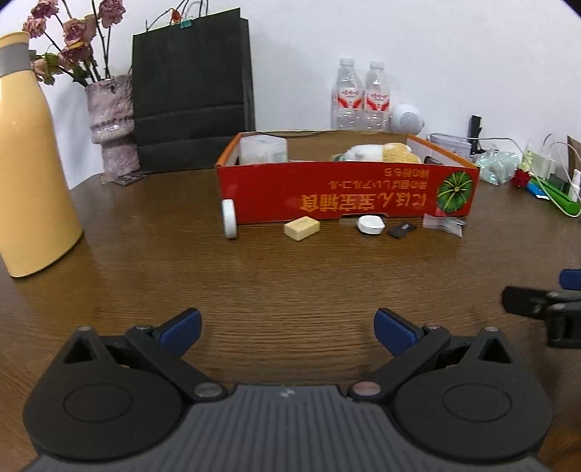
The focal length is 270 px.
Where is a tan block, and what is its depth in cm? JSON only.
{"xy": [301, 227], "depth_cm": 27.1}
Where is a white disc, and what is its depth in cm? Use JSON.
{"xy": [229, 218], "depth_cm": 25.6}
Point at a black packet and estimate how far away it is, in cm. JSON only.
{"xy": [402, 230], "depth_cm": 27.5}
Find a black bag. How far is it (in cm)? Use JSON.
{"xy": [192, 97], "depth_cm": 44.4}
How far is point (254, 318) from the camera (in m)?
0.19
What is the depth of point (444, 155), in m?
0.35
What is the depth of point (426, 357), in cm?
7.2
